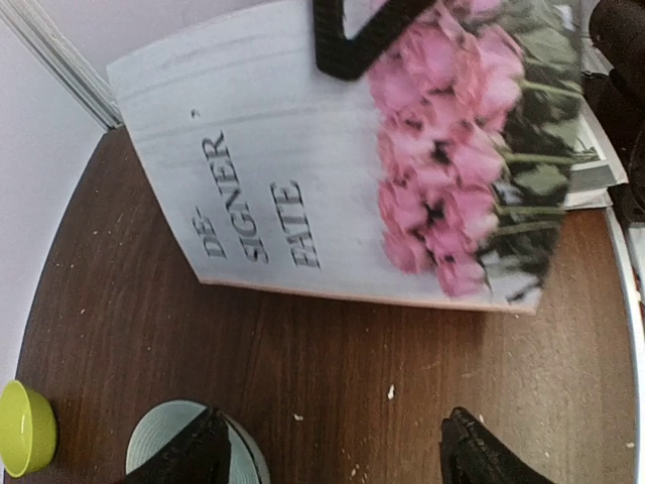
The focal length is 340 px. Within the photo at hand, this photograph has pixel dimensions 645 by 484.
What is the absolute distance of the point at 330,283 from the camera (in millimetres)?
190

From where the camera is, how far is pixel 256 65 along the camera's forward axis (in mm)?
124

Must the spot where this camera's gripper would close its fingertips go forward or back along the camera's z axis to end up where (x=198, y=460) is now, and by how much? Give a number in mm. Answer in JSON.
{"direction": "back", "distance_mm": 21}

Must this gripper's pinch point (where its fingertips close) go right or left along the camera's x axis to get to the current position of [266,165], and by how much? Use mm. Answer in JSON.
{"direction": "left", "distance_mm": 31}

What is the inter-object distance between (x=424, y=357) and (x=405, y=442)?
60 millimetres

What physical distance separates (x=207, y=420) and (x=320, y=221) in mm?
108

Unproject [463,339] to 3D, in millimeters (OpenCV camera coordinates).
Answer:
(91, 60, 217)

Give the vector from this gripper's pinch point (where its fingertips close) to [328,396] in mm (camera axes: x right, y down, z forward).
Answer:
(-3, 48, 131)

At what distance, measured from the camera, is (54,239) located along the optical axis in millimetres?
412

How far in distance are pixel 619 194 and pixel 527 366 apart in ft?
0.556

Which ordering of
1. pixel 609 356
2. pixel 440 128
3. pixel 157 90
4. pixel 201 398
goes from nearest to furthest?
pixel 440 128 < pixel 157 90 < pixel 609 356 < pixel 201 398

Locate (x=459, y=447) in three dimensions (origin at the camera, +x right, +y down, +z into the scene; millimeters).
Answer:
(36, 54, 79)

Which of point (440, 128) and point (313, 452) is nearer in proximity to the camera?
point (440, 128)

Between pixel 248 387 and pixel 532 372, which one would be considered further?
pixel 248 387

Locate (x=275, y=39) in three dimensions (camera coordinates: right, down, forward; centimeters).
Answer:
(-2.2, -8.4, 11.5)

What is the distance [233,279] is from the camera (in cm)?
21.3

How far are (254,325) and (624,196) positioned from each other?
33.0 centimetres

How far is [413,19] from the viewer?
0.092m

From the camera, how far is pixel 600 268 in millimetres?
205

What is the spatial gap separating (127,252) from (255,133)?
0.943 feet

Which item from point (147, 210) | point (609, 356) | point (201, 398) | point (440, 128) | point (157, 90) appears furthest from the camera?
point (147, 210)

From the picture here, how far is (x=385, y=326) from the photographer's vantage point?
23.6 cm

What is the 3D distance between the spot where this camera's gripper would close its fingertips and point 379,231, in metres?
0.094

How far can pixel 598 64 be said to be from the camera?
274 mm

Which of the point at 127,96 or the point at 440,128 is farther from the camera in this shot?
the point at 127,96

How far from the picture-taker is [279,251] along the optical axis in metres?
0.186

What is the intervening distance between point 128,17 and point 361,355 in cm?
55.5
